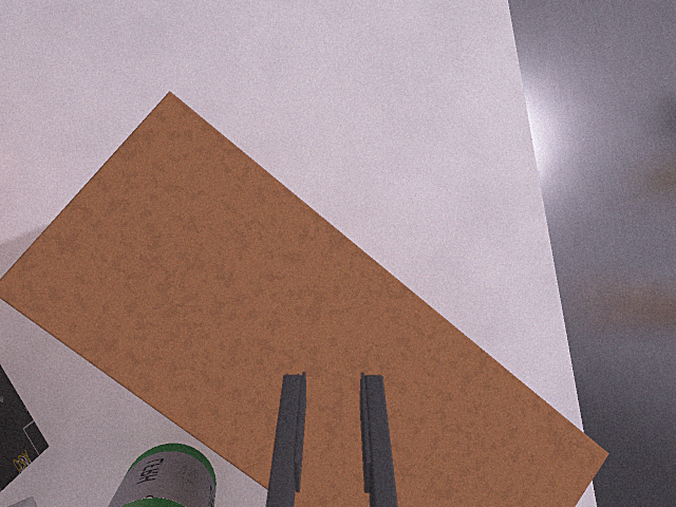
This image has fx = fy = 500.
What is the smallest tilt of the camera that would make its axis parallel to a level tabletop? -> 79 degrees
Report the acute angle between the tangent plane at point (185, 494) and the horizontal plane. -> 90 degrees
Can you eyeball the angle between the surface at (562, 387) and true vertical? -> 90 degrees
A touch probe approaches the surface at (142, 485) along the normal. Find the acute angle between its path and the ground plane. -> 0 degrees
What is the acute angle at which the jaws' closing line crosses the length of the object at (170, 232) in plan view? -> 38 degrees
